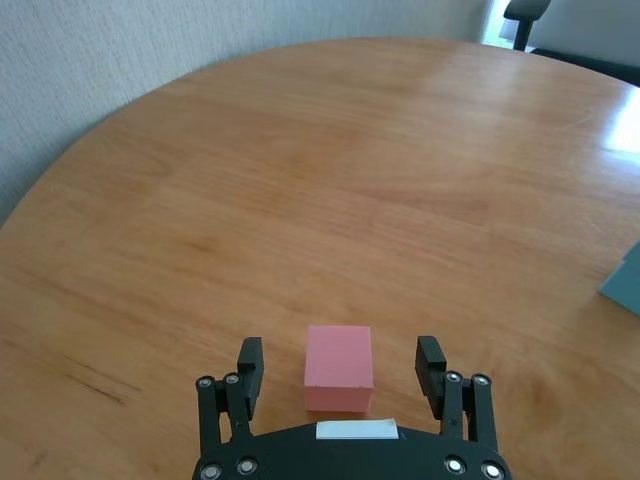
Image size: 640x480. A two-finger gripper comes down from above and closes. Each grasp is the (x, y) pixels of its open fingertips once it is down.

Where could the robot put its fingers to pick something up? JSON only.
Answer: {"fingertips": [[286, 375], [389, 377]]}

